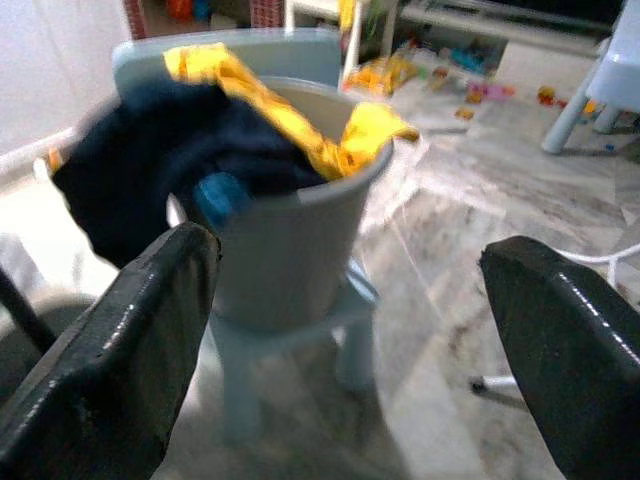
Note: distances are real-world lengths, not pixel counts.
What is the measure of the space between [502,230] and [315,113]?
92.3 centimetres

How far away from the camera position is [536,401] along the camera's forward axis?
0.079 metres

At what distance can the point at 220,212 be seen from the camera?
37.7 centimetres

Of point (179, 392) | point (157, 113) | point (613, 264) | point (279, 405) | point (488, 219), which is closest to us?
point (179, 392)

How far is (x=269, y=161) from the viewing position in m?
0.405

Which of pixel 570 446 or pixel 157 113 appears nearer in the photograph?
pixel 570 446

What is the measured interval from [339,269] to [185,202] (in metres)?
0.270

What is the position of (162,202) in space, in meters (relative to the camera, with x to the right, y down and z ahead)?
(-0.152, -0.034, 0.395)

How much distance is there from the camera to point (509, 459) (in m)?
0.817

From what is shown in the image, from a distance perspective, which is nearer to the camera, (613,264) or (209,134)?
(209,134)

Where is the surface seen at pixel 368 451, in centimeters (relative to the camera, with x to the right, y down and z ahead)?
(10.2, 43.1, 81.6)

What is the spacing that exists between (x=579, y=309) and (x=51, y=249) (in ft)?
4.364

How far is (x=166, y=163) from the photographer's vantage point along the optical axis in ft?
1.285

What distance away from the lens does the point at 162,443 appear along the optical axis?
2.87 inches

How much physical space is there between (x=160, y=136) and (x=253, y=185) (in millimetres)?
103

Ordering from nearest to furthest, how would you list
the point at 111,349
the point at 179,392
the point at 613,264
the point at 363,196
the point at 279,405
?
the point at 111,349 → the point at 179,392 → the point at 363,196 → the point at 279,405 → the point at 613,264

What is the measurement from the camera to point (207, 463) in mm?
786

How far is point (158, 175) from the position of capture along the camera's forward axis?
1.294ft

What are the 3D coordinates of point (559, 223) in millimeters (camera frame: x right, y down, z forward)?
(824, -49, 1374)

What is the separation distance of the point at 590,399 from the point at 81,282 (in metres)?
1.191

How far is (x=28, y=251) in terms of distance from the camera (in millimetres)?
1129

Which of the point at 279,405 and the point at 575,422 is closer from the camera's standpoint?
the point at 575,422

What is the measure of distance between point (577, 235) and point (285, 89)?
1166 mm
